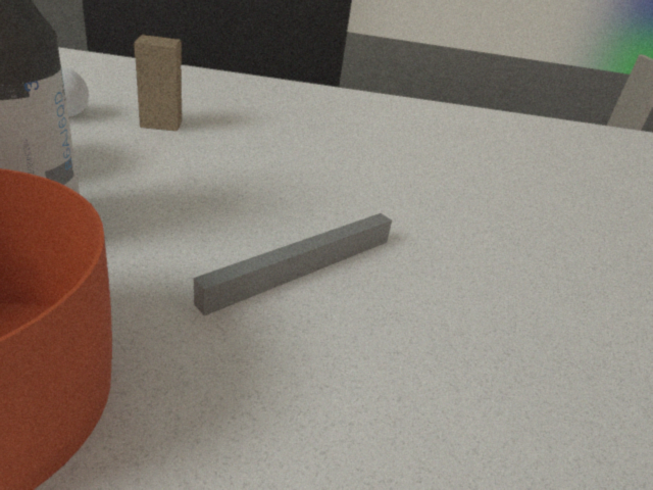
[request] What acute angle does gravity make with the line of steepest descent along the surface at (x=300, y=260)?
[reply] 1 deg
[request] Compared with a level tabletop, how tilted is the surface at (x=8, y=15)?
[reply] 59 deg
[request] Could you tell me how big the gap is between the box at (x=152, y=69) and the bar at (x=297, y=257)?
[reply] 22.0 cm
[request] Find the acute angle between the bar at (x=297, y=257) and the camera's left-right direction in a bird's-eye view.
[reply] 41 deg
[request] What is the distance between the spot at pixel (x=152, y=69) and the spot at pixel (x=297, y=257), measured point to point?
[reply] 24.8 cm
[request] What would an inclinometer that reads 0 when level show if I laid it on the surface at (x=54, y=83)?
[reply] 90 deg
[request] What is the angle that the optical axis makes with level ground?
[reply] 33 deg
